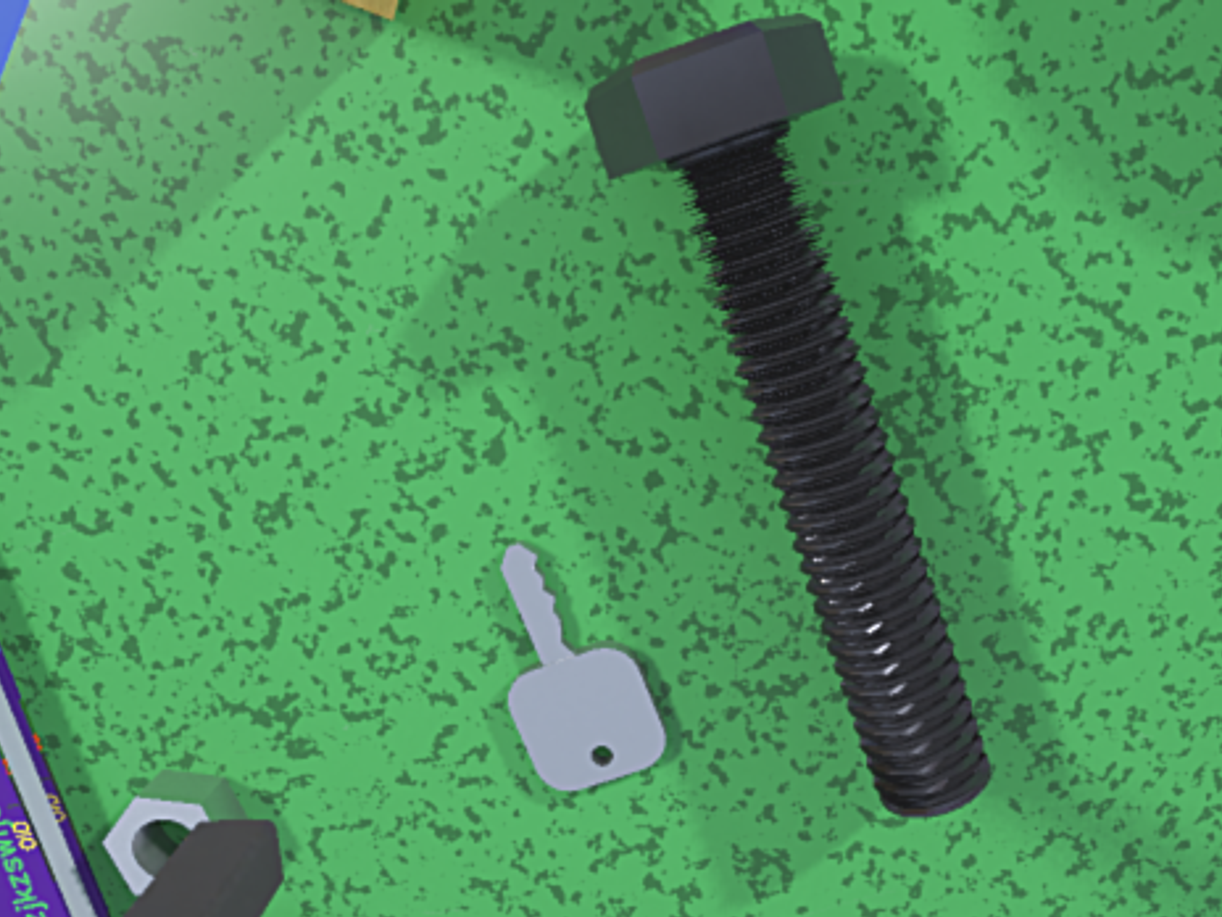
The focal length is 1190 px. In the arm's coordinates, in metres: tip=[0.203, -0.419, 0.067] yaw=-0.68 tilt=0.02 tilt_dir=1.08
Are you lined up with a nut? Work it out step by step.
Nut: pixel (167, 799)
Going straight down, the gripper lands at: (756, 541)
Gap right in the image ≈ -0.102 m
Gap up in the image ≈ -0.040 m
Image right, in the arm's axes = (cos(yaw), sin(yaw)) = (cos(-0.68), sin(-0.68)) = (0.778, -0.629)
Image up, in the arm's axes = (-sin(yaw), cos(yaw)) = (0.629, 0.778)
Move = gap right · image right + gap up · image up = -0.102 · (0.778, -0.629) + (-0.040) · (0.629, 0.778) = (-0.105, 0.033) m
Goal = tip + move = (0.203, -0.419) + (-0.105, 0.033) = (0.098, -0.386) m
Distance to move = √((-0.105)² + 0.033²) = 0.110 m
Lined up (within 0.02 m)? 0.110 ≥ 0.02, so no
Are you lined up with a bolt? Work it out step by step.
Bolt: pixel (807, 386)
Going straight down, the gripper lands at: (756, 541)
Gap right in the image ≈ 0.008 m
Gap up in the image ≈ 0.031 m
Image right, in the arm's axes = (cos(yaw), sin(yaw)) = (cos(-0.68), sin(-0.68)) = (0.778, -0.629)
Image up, in the arm's axes = (-sin(yaw), cos(yaw)) = (0.629, 0.778)
Move = gap right · image right + gap up · image up = 0.008 · (0.778, -0.629) + 0.031 · (0.629, 0.778) = (0.026, 0.019) m
Goal = tip + move = (0.203, -0.419) + (0.026, 0.019) = (0.229, -0.400) m
Distance to move = √(0.026² + 0.019²) = 0.032 m
Lined up (within 0.02 m)? 0.032 ≥ 0.02, so no
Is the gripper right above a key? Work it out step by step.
Key: pixel (578, 691)
Going straight down, the gripper lands at: (756, 541)
Gap right in the image ≈ -0.031 m
Gap up in the image ≈ -0.025 m
Image right, in the arm's axes = (cos(yaw), sin(yaw)) = (cos(-0.68), sin(-0.68)) = (0.778, -0.629)
Image up, in the arm's axes = (-sin(yaw), cos(yaw)) = (0.629, 0.778)
Move = gap right · image right + gap up · image up = -0.031 · (0.778, -0.629) + (-0.025) · (0.629, 0.778) = (-0.040, 0.000) m
Goal = tip + move = (0.203, -0.419) + (-0.040, 0.000) = (0.163, -0.419) m
Distance to move = √((-0.040)² + 0.000²) = 0.040 m
Lined up (within 0.02 m)? 0.040 ≥ 0.02, so no
